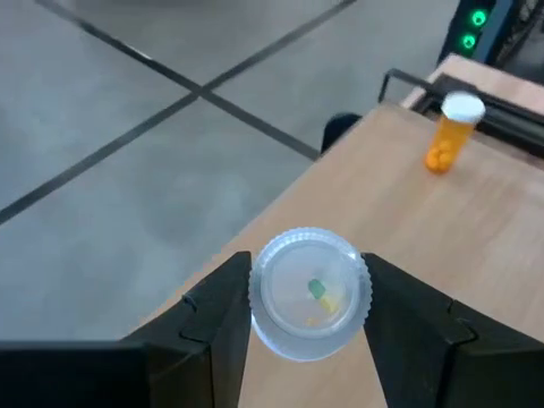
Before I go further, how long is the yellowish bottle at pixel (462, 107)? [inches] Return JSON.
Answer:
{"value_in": 2.5}
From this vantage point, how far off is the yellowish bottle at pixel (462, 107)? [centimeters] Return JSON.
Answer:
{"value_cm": 25.5}
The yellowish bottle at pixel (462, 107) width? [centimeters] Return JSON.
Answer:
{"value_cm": 2.4}
